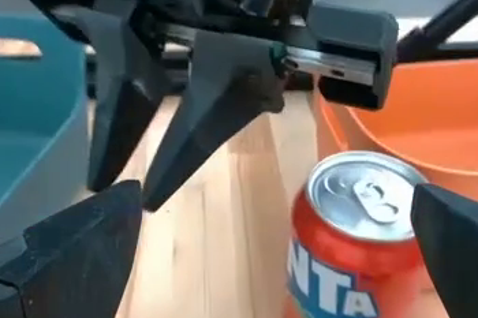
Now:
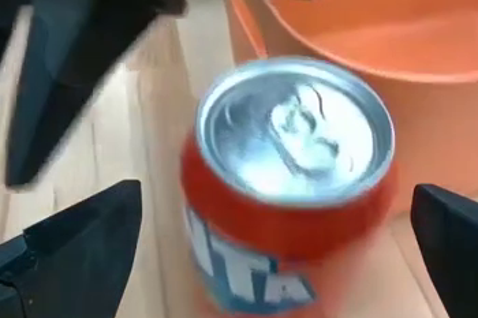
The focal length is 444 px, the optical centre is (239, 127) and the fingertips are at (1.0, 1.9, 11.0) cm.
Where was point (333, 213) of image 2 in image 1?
[394, 249]
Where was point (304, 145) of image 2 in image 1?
[375, 206]
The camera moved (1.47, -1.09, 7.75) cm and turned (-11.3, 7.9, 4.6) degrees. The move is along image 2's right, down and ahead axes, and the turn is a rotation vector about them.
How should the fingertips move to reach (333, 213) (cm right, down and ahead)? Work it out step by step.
Match in image 1: (394, 249)
Lens distortion: small
With the camera's turn undone = (394, 249) rotated by (11.3, -7.9, -4.6) degrees = (330, 146)
Disparity in y = 146 - 213 = -67 px
Pixels from centre = 146 - 127 = 19 px
Depth = (focal length · move down - pixels from centre · move ahead) / disparity = (444 · (-1.09) - 19 · 7.75) / (-67) = (-483.96 - 147.25) / (-67) = -631.21 / (-67) = 9.4 cm
Right of the camera = (x - centre x) · depth / focal length = (333 - 239) · 9.4 / 444 = 2.0 cm
Down from the camera = (y - centre y) · depth / focal length = (213 - 127) · 9.4 / 444 = 1.8 cm
From the fingertips = (right, down, depth) - fingertips = (2.0, 1.8, 9.4) - (1.0, 1.9, 11.0) = (1.0, -0.1, -1.6) cm
Would closing now pinch that exact spot? yes
